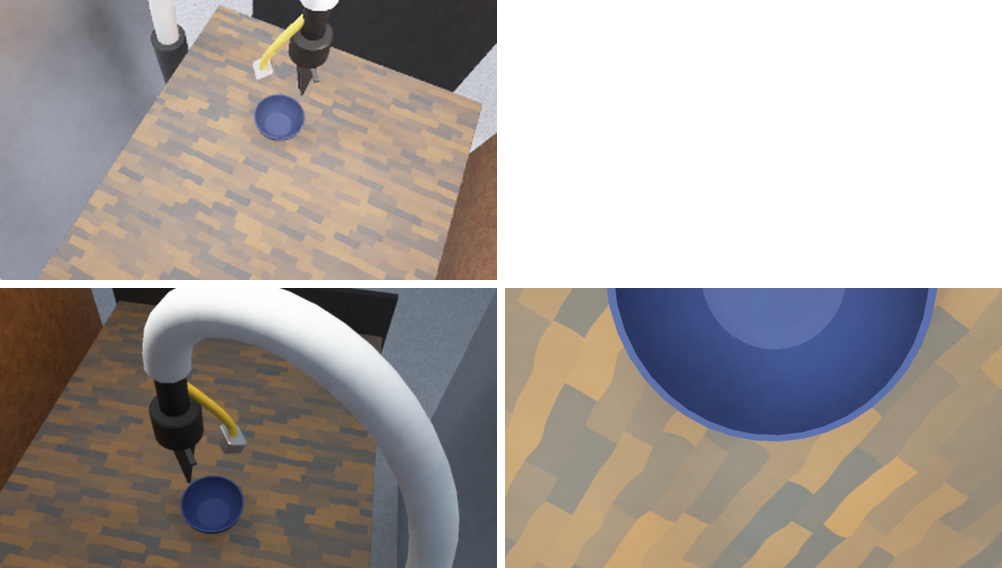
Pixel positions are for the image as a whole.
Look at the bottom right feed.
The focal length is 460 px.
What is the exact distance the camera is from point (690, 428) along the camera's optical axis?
24.1cm

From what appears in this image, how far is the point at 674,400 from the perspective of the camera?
185mm

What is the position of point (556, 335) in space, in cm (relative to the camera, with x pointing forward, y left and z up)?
(22.3, 9.2, 4.3)

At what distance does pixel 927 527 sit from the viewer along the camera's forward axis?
26.0cm

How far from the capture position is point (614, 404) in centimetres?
23.7

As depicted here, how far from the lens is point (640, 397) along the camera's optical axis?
0.770 ft

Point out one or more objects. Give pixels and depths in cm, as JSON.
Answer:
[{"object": "bowl", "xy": [772, 338], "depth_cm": 21.2}]

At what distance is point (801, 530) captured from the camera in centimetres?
26.6

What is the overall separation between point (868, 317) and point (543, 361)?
154mm

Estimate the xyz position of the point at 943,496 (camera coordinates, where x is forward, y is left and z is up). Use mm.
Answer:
(250, -105, -38)

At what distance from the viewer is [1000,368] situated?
0.216 m

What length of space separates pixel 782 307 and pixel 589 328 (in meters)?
0.089

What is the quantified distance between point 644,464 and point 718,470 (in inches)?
1.55

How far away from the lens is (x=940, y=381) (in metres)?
0.221
